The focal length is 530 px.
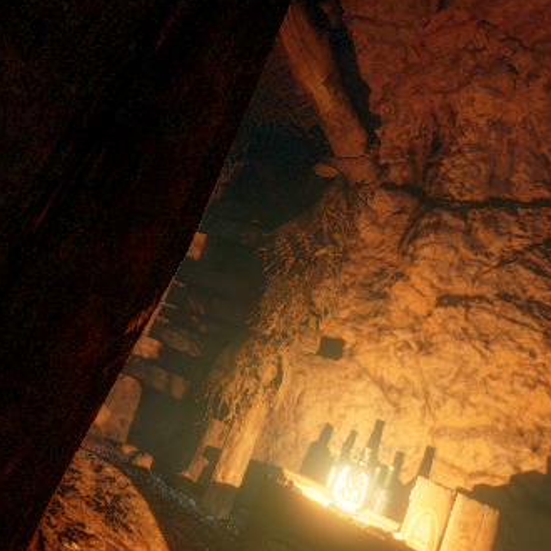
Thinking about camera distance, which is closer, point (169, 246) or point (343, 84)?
point (169, 246)

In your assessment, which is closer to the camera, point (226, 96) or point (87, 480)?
point (226, 96)

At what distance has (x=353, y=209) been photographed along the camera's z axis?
5.98m

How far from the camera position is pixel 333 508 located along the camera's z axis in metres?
4.22

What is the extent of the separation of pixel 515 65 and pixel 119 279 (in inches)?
194

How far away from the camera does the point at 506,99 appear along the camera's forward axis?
5.09m

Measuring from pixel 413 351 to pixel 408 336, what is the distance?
0.51ft

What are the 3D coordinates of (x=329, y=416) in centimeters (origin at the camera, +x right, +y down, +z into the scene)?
(52, 146, 578)

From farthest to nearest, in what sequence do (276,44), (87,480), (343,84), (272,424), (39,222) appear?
(272,424)
(343,84)
(276,44)
(87,480)
(39,222)

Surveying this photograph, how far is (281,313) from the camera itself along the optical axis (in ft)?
18.4

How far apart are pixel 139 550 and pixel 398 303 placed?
349 centimetres

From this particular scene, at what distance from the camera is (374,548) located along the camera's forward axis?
12.2 ft

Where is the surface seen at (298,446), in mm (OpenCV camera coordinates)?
(196, 1808, 5847)

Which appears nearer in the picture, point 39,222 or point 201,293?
point 39,222

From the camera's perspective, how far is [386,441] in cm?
565

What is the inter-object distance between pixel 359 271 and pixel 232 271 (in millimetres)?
1612

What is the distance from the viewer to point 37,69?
0.84 meters

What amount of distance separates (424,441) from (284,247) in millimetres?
2298

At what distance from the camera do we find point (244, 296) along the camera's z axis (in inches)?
247

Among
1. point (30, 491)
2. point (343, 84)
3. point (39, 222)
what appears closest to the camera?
point (30, 491)

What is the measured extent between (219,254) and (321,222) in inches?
66.7

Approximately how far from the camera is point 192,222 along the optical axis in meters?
0.88

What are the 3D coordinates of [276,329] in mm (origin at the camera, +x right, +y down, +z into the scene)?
(-27, 547, 5543)
